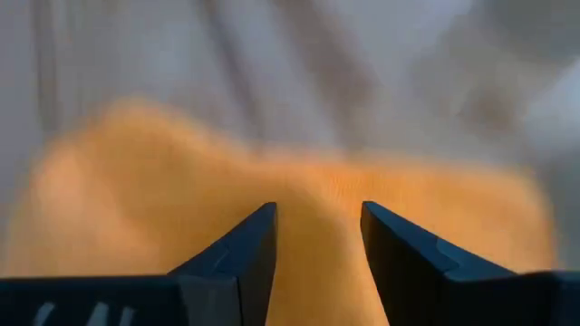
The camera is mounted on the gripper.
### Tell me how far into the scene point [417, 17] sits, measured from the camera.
Around 22.6 centimeters.

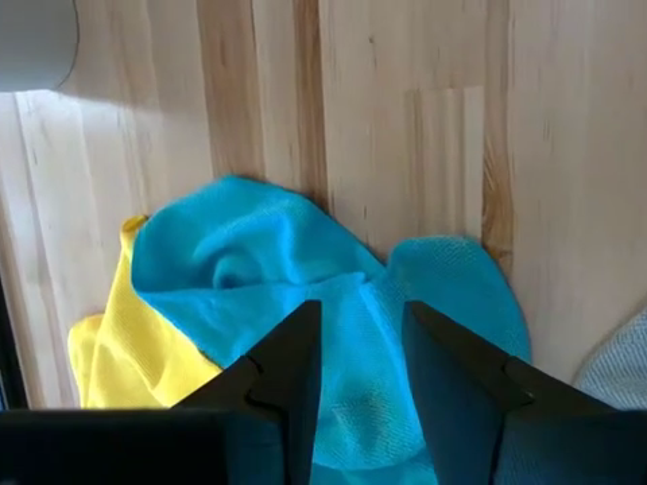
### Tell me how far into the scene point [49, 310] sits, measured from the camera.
Around 43.5 centimeters.

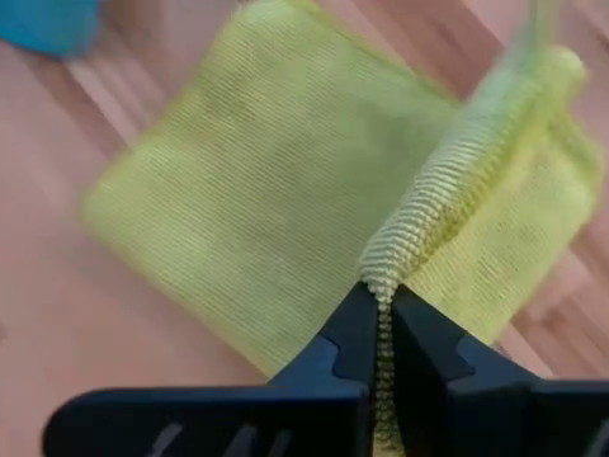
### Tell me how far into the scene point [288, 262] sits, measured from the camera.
Around 18.9 centimeters.

